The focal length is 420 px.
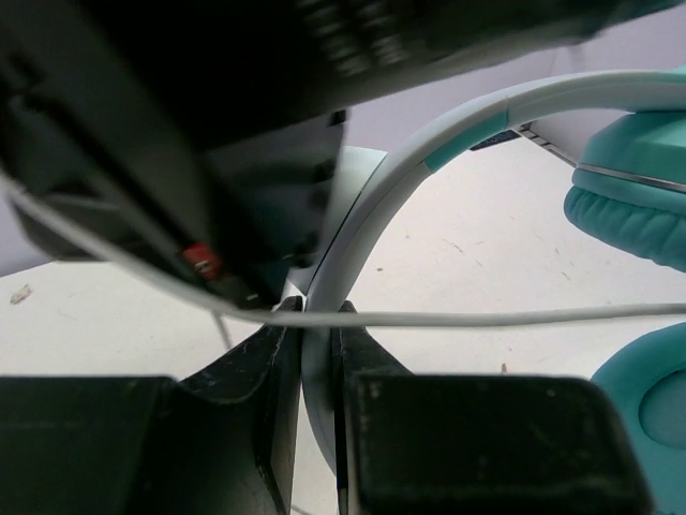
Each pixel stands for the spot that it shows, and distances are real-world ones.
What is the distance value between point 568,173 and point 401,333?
1.380 ft

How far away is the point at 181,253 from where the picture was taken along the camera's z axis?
0.073 m

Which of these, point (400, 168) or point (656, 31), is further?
point (656, 31)

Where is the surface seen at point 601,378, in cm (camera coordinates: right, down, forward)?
(10.3, 4.5, 16.1)

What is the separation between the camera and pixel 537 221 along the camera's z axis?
59.1 centimetres

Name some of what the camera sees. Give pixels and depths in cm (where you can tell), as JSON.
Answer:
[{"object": "thin white headband", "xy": [429, 161], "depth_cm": 11.7}, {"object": "thin pale cord", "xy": [515, 315]}]

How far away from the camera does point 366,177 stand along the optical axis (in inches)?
5.01

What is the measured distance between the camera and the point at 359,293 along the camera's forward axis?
0.517 m

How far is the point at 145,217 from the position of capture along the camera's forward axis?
6.6cm

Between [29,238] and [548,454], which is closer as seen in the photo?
[548,454]

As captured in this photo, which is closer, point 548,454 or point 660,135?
point 548,454

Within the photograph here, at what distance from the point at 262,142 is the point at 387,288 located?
1.540 ft

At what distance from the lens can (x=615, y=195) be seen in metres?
0.122

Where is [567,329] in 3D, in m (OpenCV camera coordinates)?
(0.258, 0.076, 0.463)

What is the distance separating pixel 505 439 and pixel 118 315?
56.0cm

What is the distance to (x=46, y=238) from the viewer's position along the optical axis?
0.395 feet

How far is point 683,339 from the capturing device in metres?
0.152

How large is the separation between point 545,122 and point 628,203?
0.780 metres
